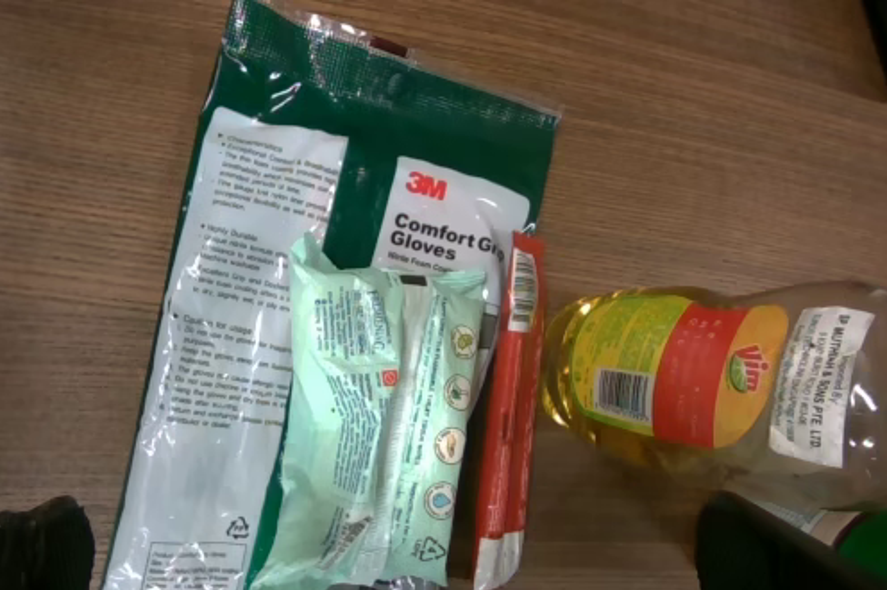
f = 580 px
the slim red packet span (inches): 6
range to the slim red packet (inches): 9
